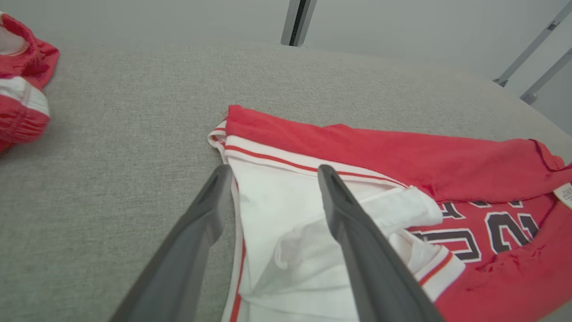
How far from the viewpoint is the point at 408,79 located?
370 mm

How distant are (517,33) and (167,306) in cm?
130.8

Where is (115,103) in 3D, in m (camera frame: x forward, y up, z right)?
(0.193, 0.049, -0.147)

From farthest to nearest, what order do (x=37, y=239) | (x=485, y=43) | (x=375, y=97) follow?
(x=485, y=43), (x=375, y=97), (x=37, y=239)

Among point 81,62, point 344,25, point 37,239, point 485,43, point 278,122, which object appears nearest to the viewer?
point 37,239

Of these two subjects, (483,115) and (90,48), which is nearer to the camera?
(90,48)

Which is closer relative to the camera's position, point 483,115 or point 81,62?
point 81,62

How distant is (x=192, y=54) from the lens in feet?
0.91

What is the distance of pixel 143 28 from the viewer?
540 millimetres

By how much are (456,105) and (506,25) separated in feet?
2.69

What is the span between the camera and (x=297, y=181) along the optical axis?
0.17 metres

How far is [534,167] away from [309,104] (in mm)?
269

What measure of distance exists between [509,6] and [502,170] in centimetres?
91.1

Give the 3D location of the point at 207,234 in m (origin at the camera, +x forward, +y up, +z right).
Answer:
(0.074, -0.024, -0.025)

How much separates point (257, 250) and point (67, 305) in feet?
0.32

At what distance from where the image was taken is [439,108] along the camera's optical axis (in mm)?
322

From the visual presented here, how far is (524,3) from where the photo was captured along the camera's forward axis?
739mm

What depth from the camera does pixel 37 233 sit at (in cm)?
12.2

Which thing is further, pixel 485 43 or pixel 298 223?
pixel 485 43

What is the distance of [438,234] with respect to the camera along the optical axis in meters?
0.18

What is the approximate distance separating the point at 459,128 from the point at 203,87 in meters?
0.32

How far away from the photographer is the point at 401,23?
2.346 feet

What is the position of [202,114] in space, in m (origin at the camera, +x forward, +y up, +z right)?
(0.207, 0.042, -0.076)
